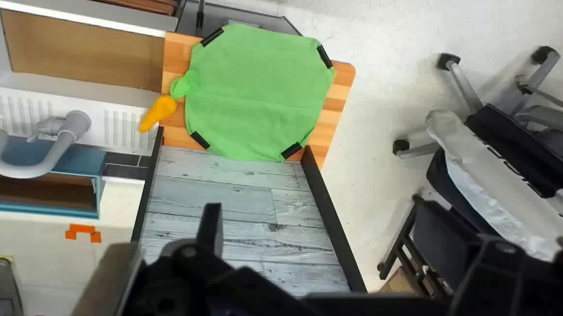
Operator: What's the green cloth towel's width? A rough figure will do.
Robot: 299 mm
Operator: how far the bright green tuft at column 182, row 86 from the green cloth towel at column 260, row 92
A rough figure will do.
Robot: 163 mm
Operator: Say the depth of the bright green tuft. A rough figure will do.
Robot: 738 mm
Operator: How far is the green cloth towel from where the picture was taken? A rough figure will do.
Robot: 760 mm
